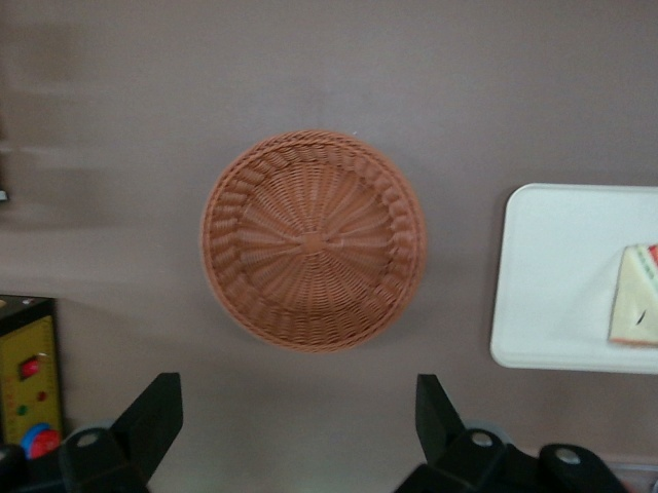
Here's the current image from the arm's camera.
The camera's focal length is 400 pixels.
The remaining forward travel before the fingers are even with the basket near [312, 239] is 39.6 cm.
